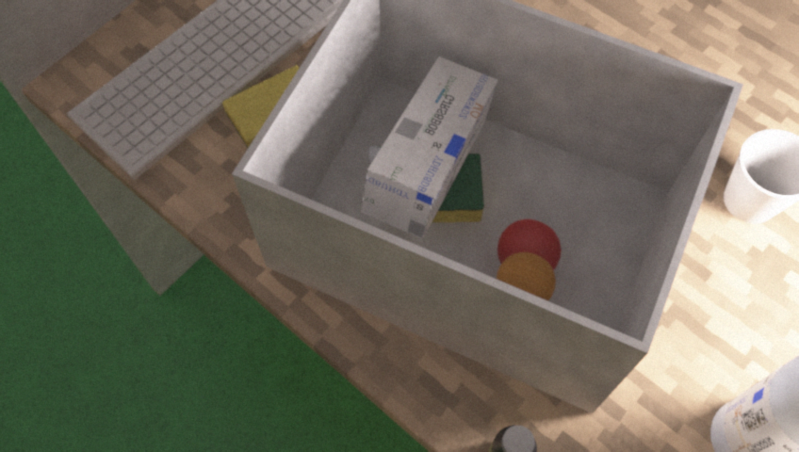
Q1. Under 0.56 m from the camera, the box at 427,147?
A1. no

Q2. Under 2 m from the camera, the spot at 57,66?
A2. yes

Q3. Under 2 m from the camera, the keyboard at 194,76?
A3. yes

